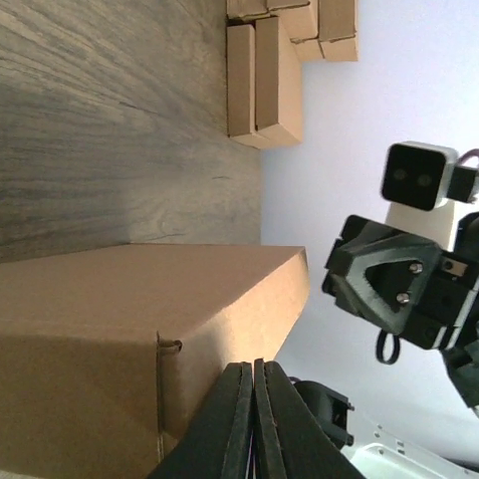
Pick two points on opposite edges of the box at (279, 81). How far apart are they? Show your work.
Physical size ≈ 18.0 cm
Edge pixels: (279, 18), (279, 145)
Apparent size = 145 − 18 = 127 px
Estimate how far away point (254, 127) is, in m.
0.513
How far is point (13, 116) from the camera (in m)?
0.191
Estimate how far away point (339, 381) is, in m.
0.761
